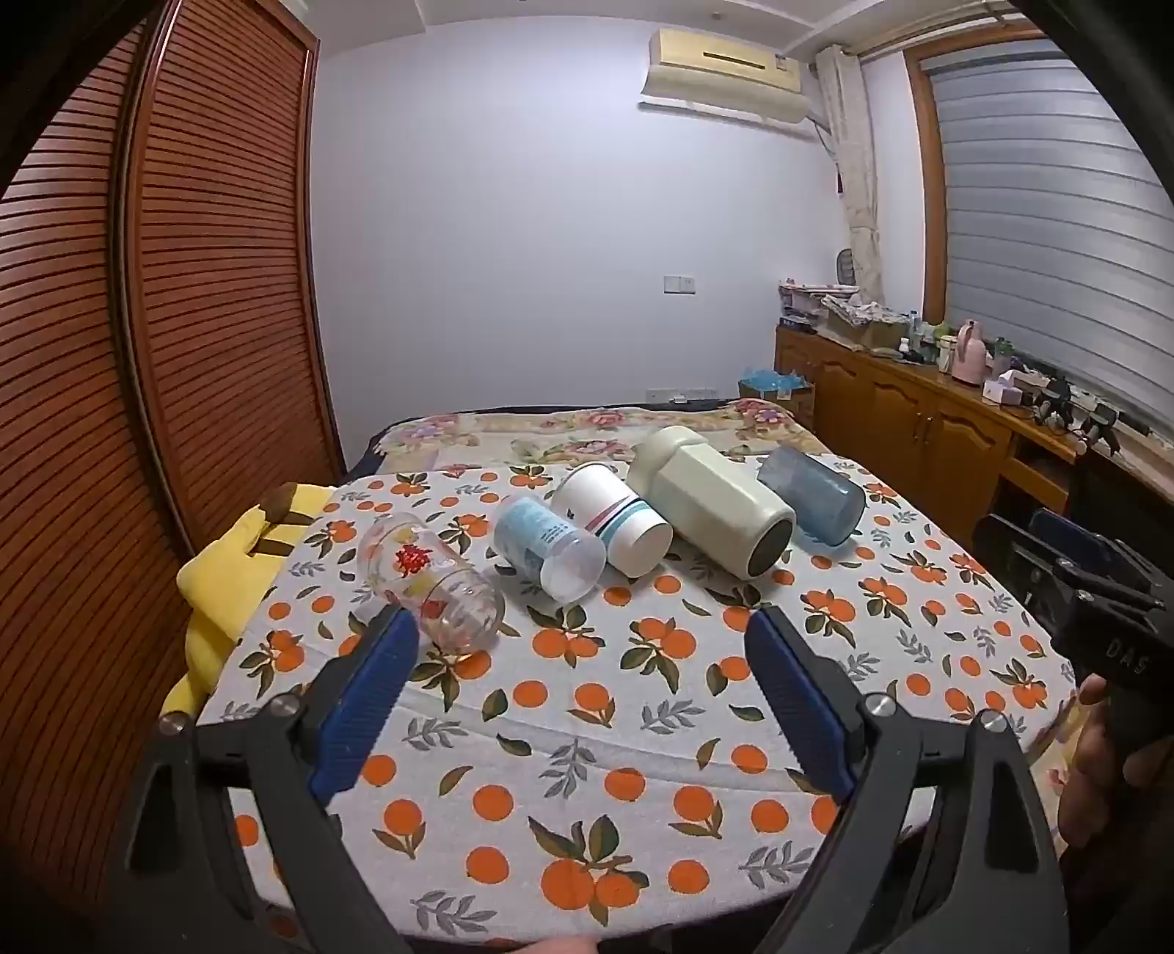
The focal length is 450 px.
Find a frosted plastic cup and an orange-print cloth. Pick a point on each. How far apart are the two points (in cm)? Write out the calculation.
Frosted plastic cup: pixel (547, 547), depth: about 30.5 cm
Orange-print cloth: pixel (588, 705), depth: about 24.2 cm
Gap in the image plane: about 9.0 cm
Depth gap = 30.5 - 24.2 = 6.3 cm
Total distance = sqrt(gap in the image plane^2 + depth gap^2) = sqrt(9.0^2 + 6.3^2) = 11.0 cm
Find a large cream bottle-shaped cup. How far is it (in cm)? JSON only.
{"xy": [709, 507], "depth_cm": 33.4}
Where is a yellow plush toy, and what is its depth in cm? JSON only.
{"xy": [228, 573], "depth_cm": 42.5}
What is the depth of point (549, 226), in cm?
191.0
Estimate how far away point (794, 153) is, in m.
1.802
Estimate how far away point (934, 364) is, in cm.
148.3
